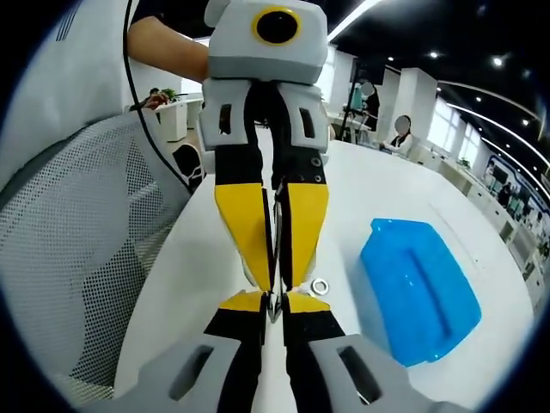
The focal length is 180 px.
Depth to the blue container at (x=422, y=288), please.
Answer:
0.165 m
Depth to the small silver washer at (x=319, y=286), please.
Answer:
0.171 m
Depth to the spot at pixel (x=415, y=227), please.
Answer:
0.199 m
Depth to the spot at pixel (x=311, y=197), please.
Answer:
0.084 m
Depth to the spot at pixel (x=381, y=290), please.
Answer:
0.153 m
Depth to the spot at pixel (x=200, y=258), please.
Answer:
0.178 m
